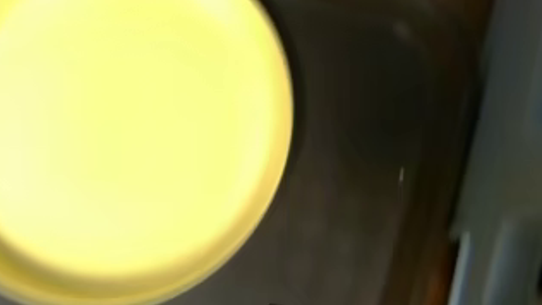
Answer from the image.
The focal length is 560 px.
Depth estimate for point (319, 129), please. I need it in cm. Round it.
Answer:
Maybe 28 centimetres.
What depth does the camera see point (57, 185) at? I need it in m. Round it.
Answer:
The camera is 0.27 metres from point (57, 185).
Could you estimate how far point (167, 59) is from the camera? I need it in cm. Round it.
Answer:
About 28 centimetres.
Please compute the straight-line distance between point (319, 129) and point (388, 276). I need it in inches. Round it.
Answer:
Close to 3 inches.
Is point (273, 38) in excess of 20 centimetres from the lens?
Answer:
yes
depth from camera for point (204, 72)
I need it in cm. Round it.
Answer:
28 centimetres.
